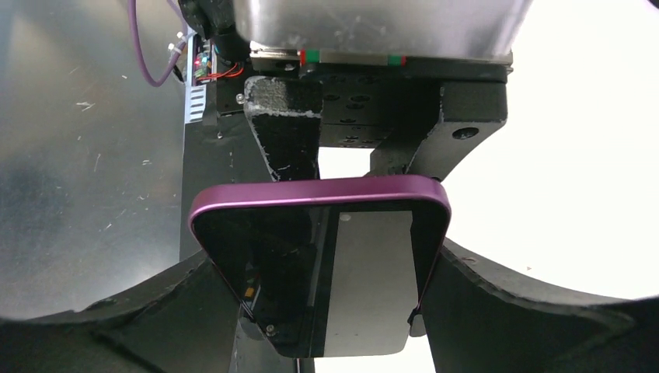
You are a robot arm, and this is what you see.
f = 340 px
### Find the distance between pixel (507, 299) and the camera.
Close to 3.1 inches.

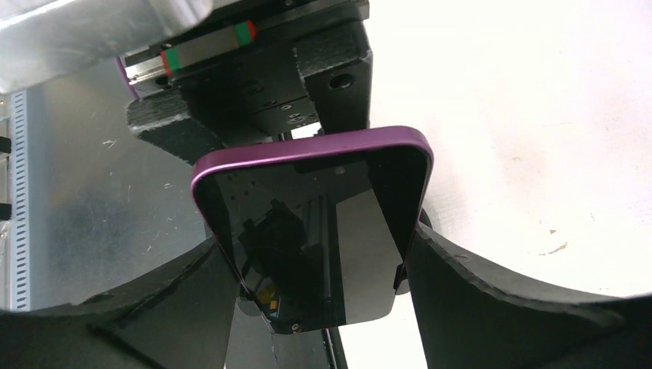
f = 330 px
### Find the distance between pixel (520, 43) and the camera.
Close to 13.7 inches.

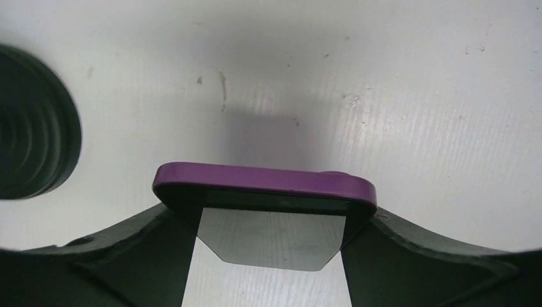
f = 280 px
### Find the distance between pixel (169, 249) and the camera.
Close to 2.8 inches.

